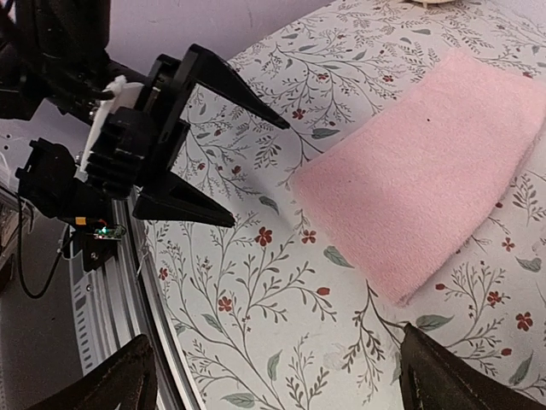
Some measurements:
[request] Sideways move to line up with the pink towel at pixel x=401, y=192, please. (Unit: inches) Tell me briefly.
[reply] 4.4 in right to line up with the pink towel.
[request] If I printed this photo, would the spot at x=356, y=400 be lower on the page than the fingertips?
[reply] Yes.
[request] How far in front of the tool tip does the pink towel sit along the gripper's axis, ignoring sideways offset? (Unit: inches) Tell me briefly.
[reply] Roughly 6.3 in.
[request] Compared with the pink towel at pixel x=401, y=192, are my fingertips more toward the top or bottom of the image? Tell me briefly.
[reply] The fingertips are nearer the bottom of the image than the pink towel at pixel x=401, y=192.
